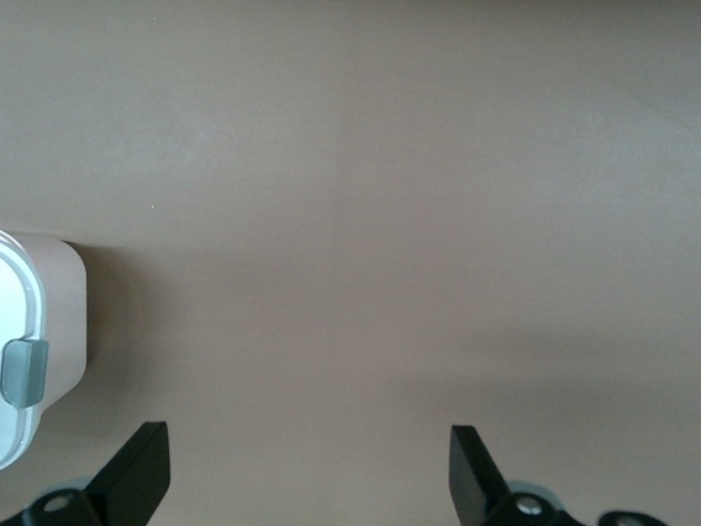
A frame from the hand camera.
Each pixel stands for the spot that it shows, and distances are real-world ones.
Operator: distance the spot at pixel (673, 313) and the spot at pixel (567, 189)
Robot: 20.3 cm
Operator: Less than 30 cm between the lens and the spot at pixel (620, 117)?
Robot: no
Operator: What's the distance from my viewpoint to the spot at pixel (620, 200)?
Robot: 57.0 cm
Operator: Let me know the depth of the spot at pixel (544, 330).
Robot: 58.9 cm
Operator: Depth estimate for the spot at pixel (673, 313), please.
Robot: 58.4 cm
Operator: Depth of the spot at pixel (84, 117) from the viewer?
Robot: 56.7 cm
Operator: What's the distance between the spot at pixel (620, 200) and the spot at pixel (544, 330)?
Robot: 17.9 cm
